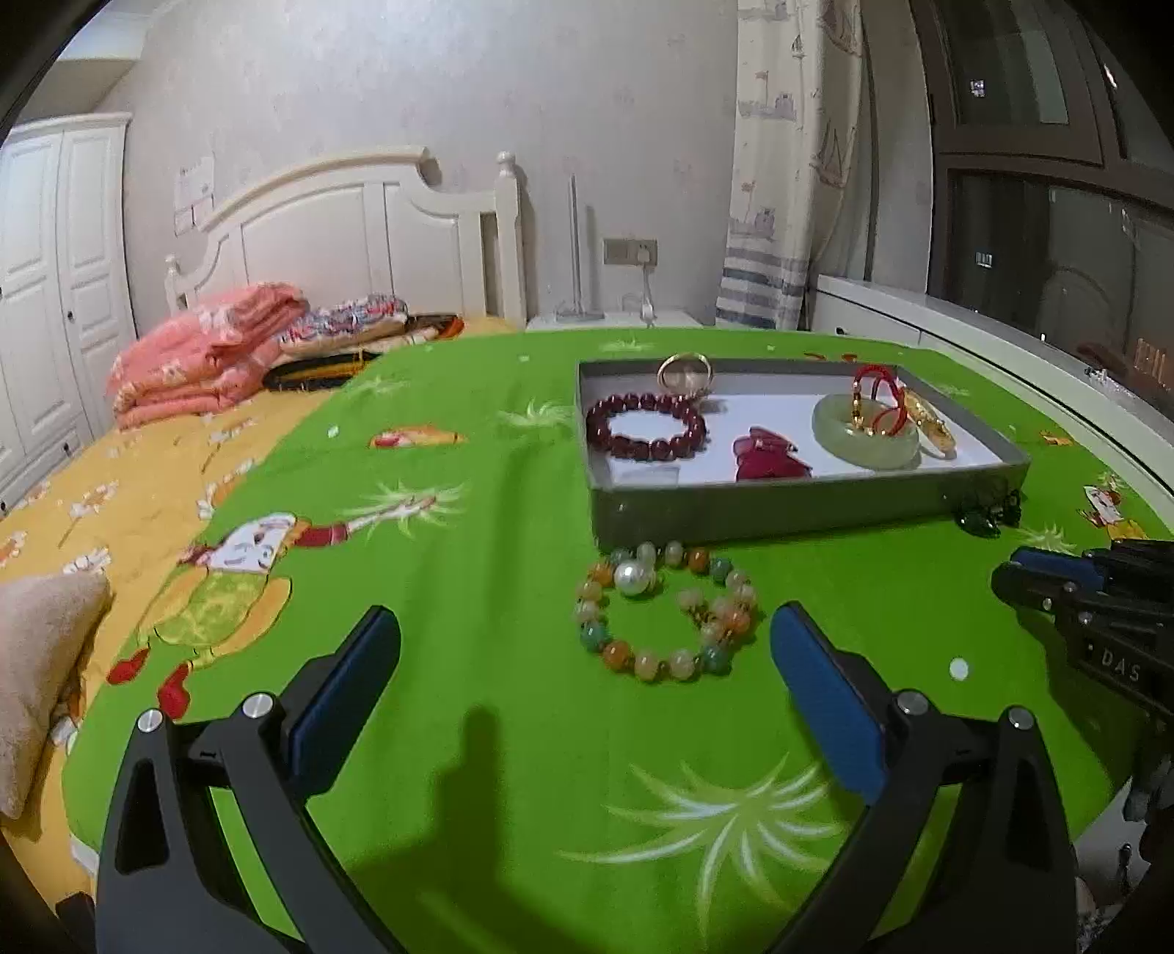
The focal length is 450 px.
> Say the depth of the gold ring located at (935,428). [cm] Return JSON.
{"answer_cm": 23.8}
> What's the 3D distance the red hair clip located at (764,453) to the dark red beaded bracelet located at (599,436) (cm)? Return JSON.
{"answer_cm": 9.5}
